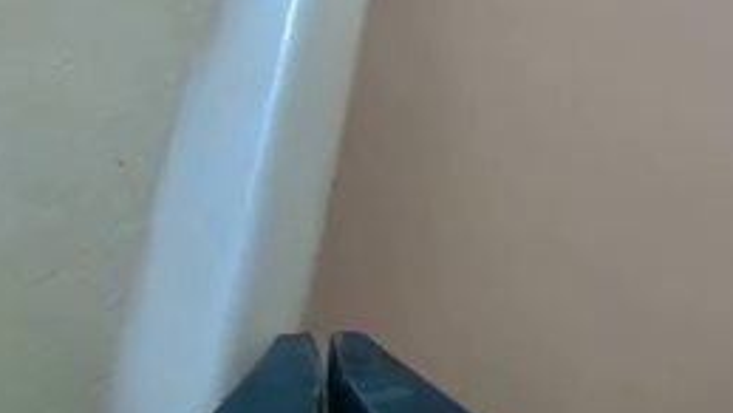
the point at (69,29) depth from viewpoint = 13 cm
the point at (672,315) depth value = 16 cm
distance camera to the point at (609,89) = 17 cm
